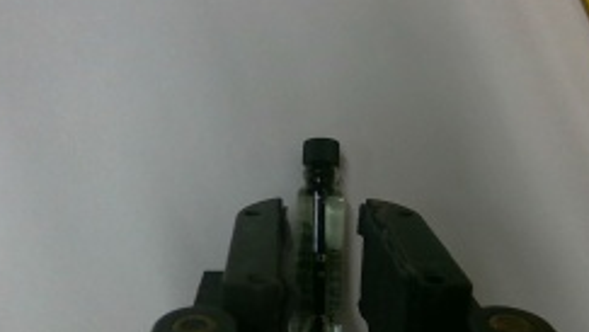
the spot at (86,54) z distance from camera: 11.9 cm
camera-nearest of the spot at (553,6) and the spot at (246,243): the spot at (246,243)
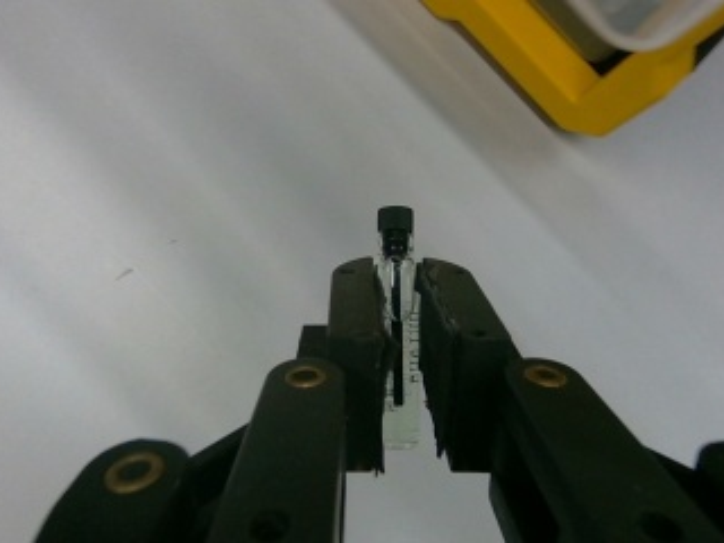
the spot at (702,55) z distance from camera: 15.3 cm
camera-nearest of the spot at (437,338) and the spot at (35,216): the spot at (437,338)
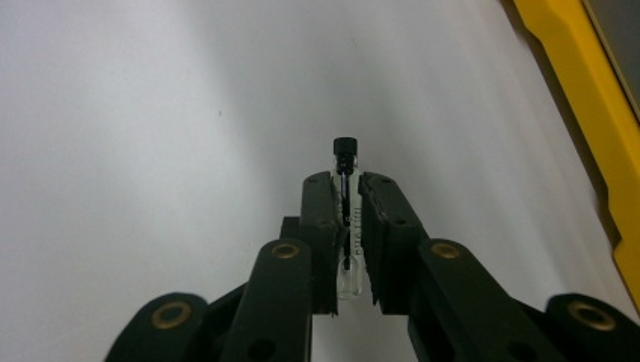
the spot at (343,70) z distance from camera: 14.8 cm
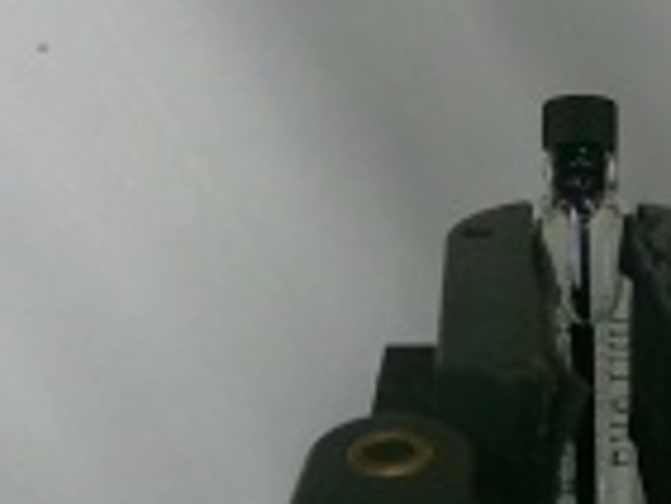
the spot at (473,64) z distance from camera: 15.0 cm
